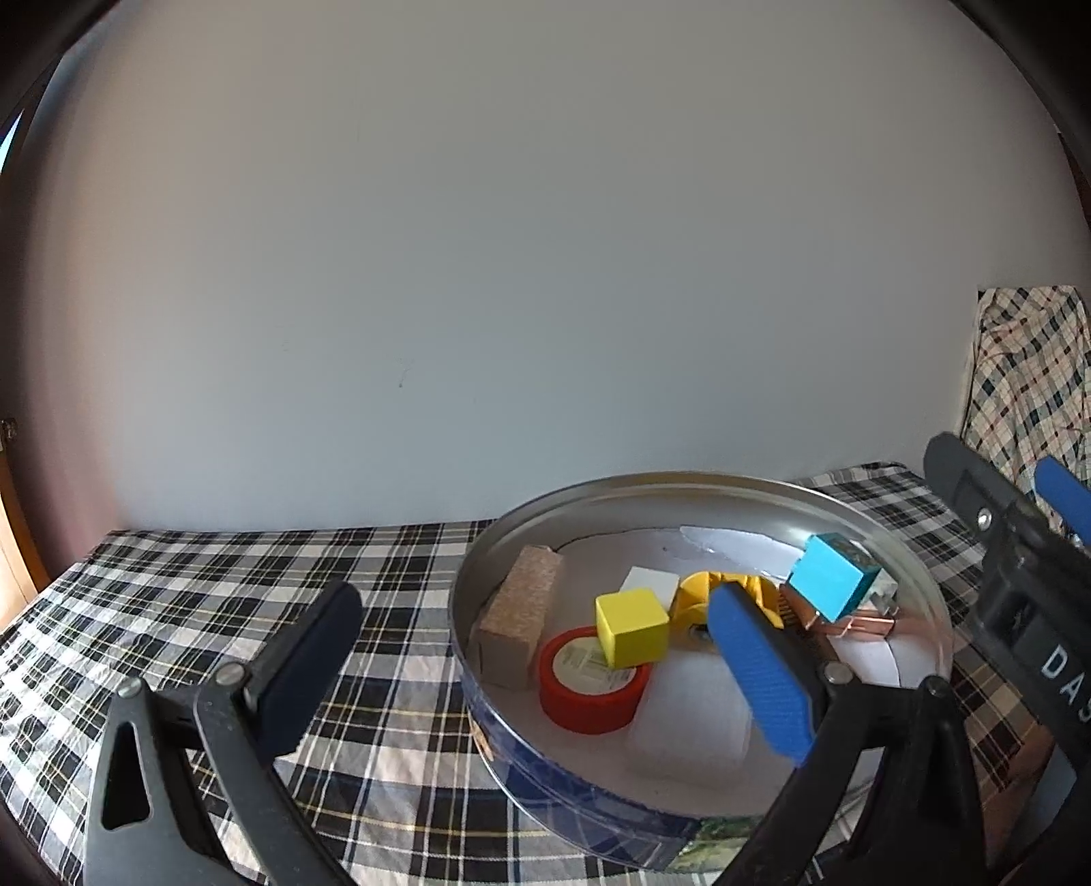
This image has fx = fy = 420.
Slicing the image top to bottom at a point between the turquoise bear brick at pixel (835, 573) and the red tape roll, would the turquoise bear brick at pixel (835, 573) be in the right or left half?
right
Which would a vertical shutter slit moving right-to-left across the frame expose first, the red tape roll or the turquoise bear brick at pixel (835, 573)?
the turquoise bear brick
